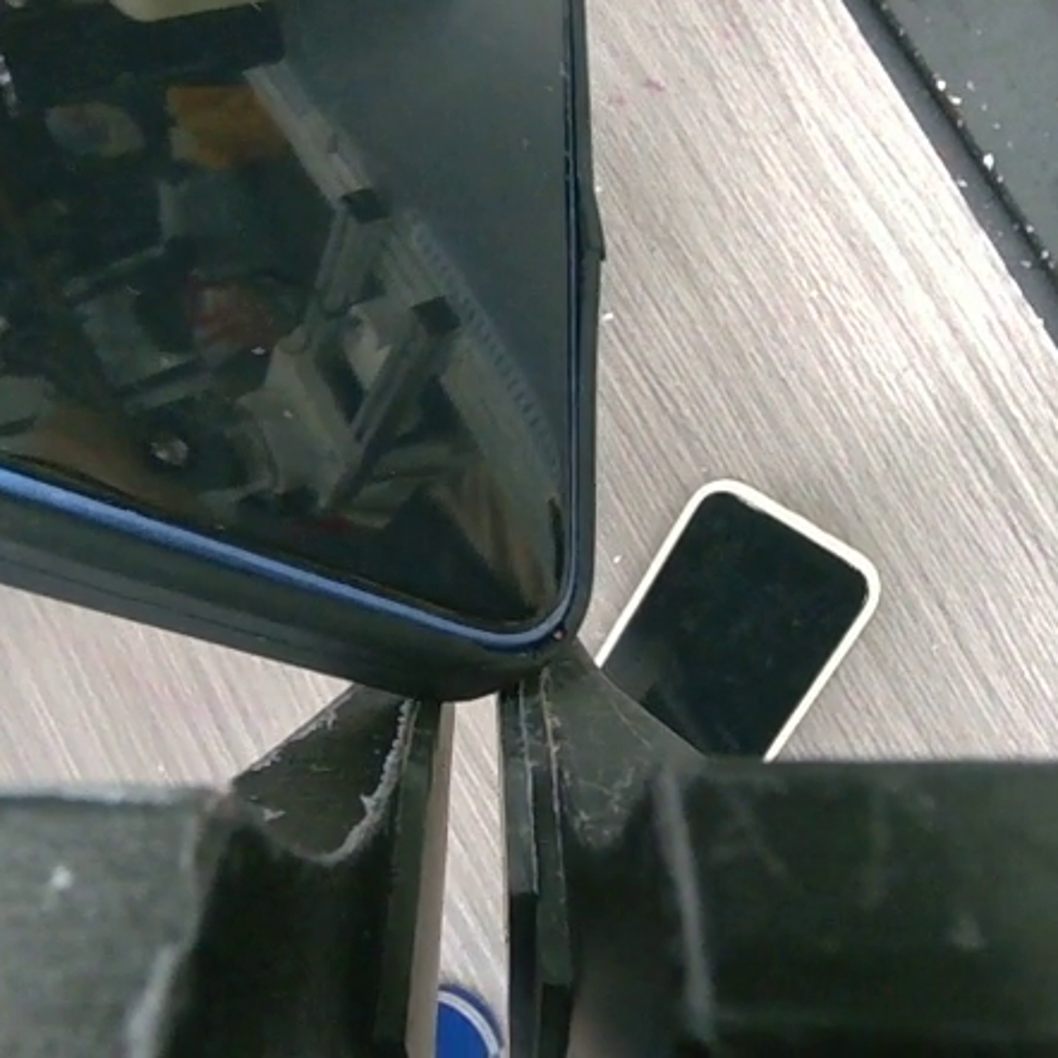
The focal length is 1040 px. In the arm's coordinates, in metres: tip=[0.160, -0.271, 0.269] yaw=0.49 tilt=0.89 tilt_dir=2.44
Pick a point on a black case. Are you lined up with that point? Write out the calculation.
Black case: pixel (214, 556)
Going straight down, the gripper lands at: (791, 495)
Error right in the image ~ 0.008 m, ignoring height (the point only appears left of the landing spot because of the viewpoint)
Error up in the image ~ 0.017 m, ignoring height (the point only appears below the landing spot because of the viewpoint)
Image right, in the arm's axes = (cos(yaw), sin(yaw)) = (cos(0.49), sin(0.49)) = (0.882, 0.471)
Image up, in the arm's axes = (-sin(yaw), cos(yaw)) = (-0.471, 0.882)
Move = error right * image right + error up * image up = 0.008 * (0.882, 0.471) + 0.017 * (-0.471, 0.882) = (-0.001, 0.019) m
New position = tip + move = (0.160, -0.271) + (-0.001, 0.019) = (0.159, -0.252) m
Length of the move = sqrt((-0.001)**2 + 0.019**2) = 0.019 m
Lined up (within 0.02 m)? 0.019 < 0.02, so yes
